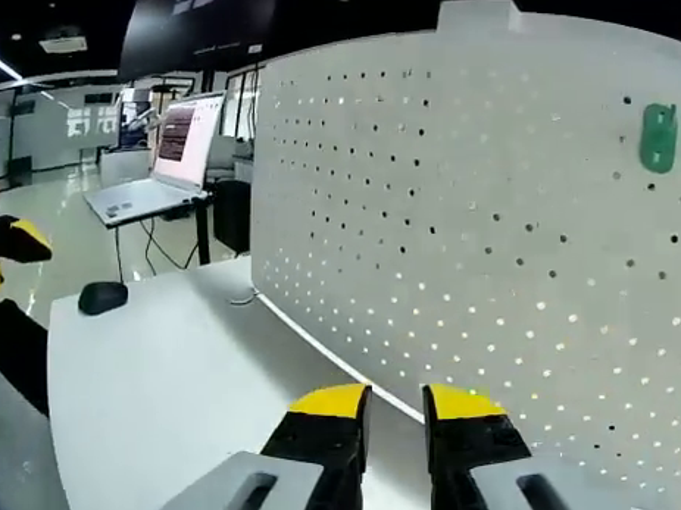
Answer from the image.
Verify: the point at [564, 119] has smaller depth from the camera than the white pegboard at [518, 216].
Yep.

